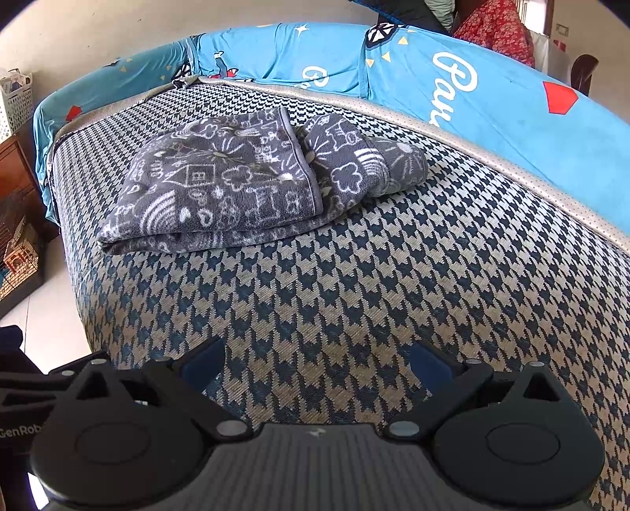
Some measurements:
The z-distance from the camera to the spot at pixel [391, 344] is 19.9 cm.
The z-distance from the camera to the spot at pixel [292, 199] is 24.5 cm.
The z-distance from the camera to the spot at pixel [515, 123] is 32.3 cm.
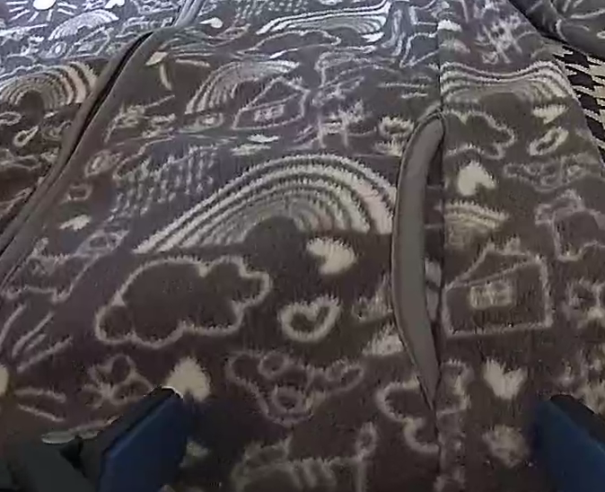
The z-distance from the camera to the spot at pixel [476, 16] is 28.8 cm.
The z-distance from the camera to the spot at pixel [506, 188] is 19.6 cm.
The z-distance from the camera to the spot at pixel [527, 214] is 18.5 cm.
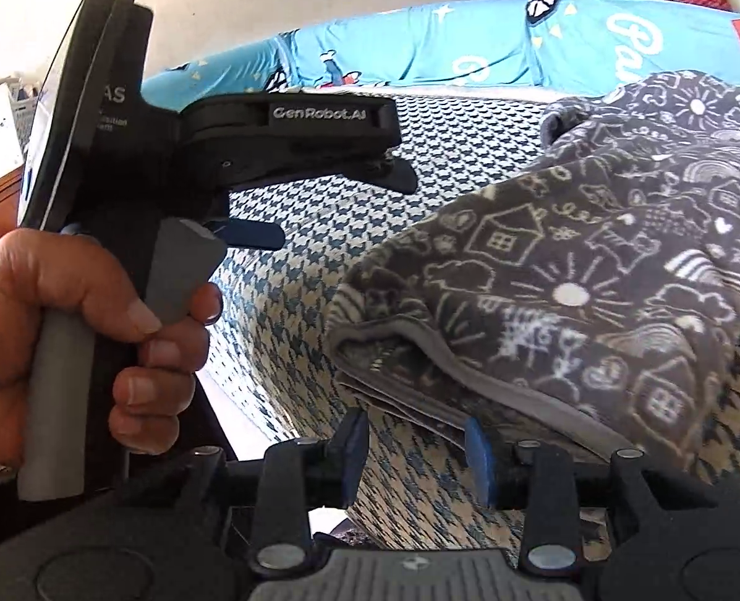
The z-distance from the camera to the spot at pixel [207, 54] is 132.5 cm.
The z-distance from the camera to the spot at pixel [457, 500] is 22.0 cm.
The z-distance from the camera to the spot at pixel [476, 446] is 10.5 cm.
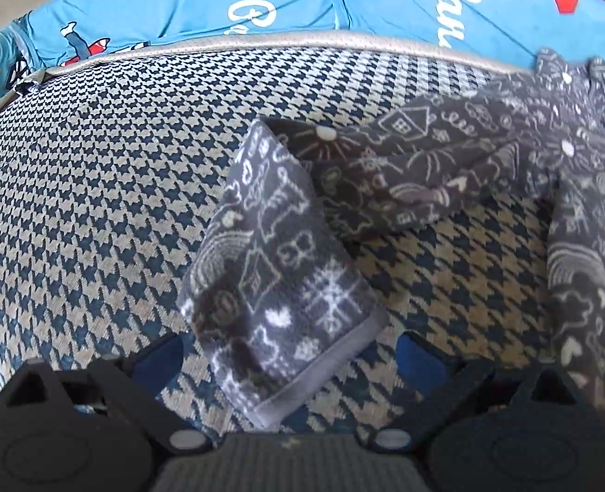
The z-distance from the camera to the spot at pixel [161, 270] is 21.3 cm.
The z-distance from the camera to the spot at pixel [242, 37] is 43.2 cm.
The z-distance from the camera to the spot at pixel [432, 244] is 21.6 cm.
